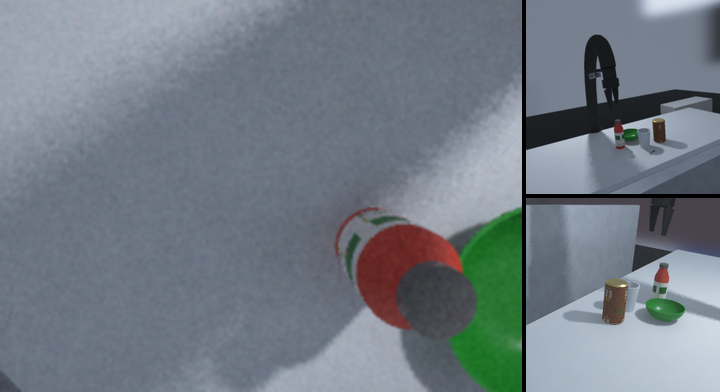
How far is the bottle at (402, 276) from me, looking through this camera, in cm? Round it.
24
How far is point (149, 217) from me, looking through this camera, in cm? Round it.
38
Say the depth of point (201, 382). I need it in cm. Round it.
39
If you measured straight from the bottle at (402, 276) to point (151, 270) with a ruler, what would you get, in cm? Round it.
19
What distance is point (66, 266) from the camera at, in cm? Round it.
39
